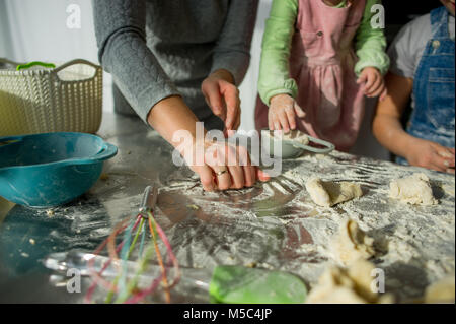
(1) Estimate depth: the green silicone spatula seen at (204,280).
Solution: 419 millimeters.
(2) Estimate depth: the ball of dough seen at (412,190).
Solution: 563 millimeters.
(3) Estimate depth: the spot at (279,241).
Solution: 488 millimeters.
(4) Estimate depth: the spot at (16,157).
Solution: 591 millimeters.
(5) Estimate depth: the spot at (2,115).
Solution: 729 millimeters.
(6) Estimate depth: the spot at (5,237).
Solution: 494 millimeters.
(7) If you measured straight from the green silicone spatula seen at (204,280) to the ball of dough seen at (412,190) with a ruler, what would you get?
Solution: 326 millimeters.
